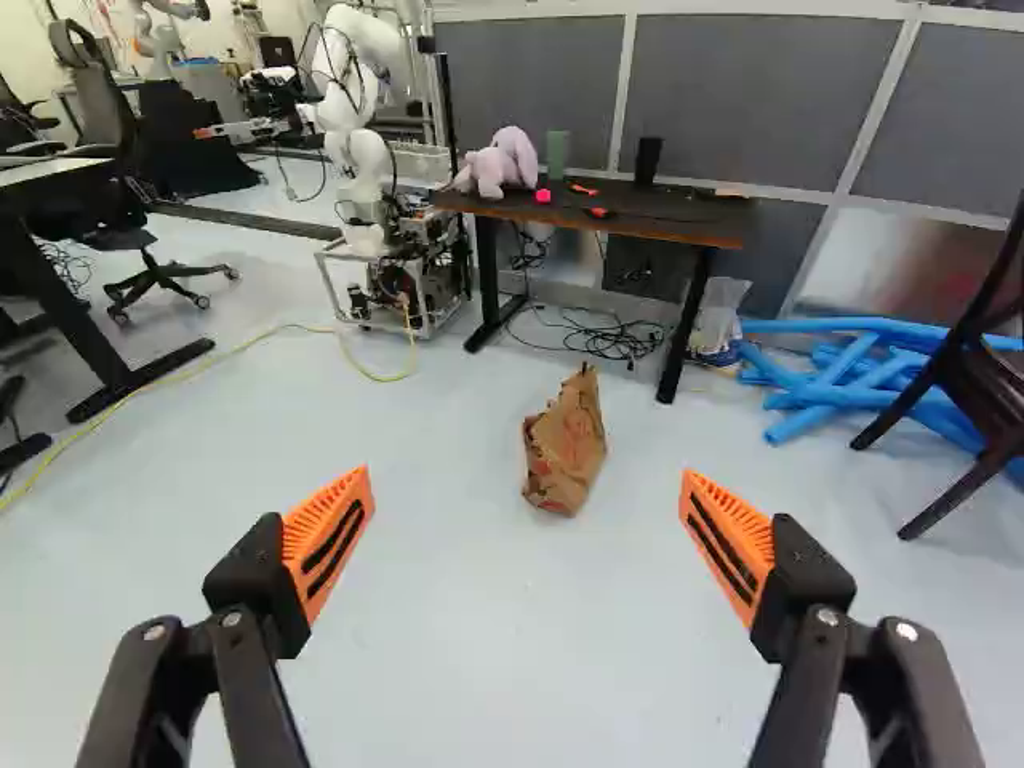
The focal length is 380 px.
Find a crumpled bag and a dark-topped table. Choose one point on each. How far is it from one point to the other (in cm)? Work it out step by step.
Crumpled bag: at (565, 445), depth ≈ 107.3 cm
Dark-topped table: at (704, 221), depth ≈ 115.8 cm
Offset in the image plane ≈ 80.1 cm
Depth offset = 115.8 − 107.3 = 8.5 cm
Straight-line distance = √(offset in the image plane² + depth offset²) = √(80.1² + 8.5²) = 80.5 cm
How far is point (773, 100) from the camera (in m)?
1.273
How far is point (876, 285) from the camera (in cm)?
147.7
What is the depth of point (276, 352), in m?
1.739
